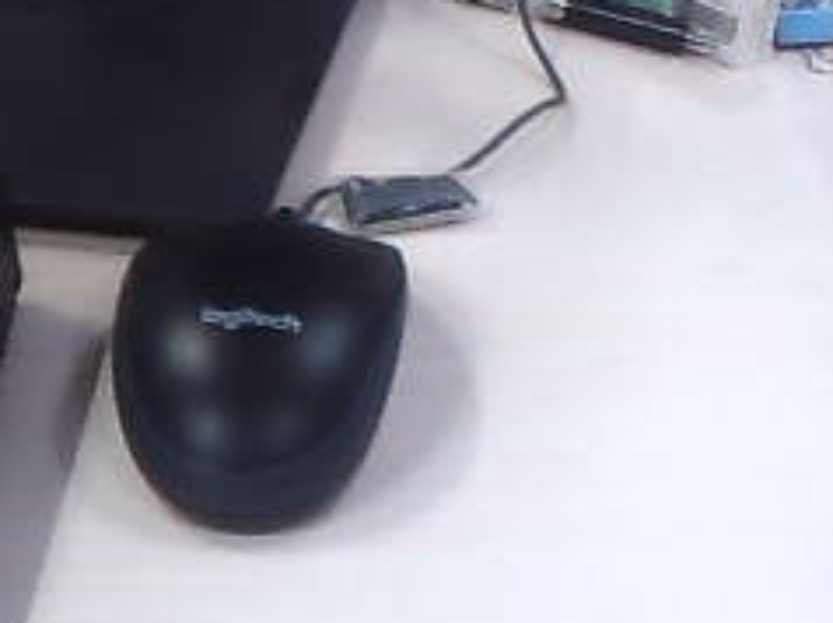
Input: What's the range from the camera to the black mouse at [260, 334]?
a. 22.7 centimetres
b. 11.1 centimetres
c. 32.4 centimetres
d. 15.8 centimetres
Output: c
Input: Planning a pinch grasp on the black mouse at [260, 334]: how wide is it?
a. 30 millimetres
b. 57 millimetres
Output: b
